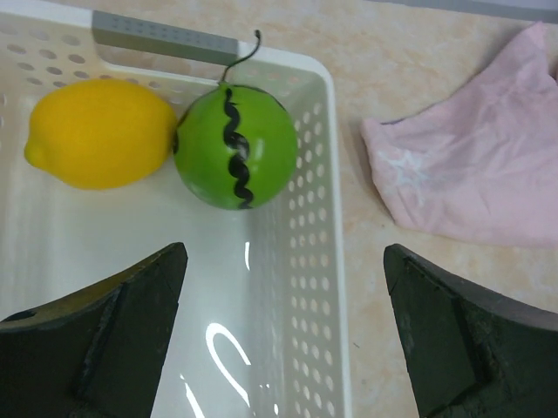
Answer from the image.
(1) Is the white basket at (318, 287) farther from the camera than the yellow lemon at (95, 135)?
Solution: Yes.
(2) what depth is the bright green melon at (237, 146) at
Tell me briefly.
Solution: About 19.3cm from the camera.
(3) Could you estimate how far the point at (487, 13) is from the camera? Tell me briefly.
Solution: I'd say 44.5cm.
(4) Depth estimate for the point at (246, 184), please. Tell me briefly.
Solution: The camera is 20.3cm from the point at (246, 184).
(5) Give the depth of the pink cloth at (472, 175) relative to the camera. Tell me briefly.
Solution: Depth: 30.9cm.
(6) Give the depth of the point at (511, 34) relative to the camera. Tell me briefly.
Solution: About 44.8cm from the camera.
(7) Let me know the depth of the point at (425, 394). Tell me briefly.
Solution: 10.7cm from the camera.
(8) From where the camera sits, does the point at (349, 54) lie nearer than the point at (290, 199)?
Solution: No.
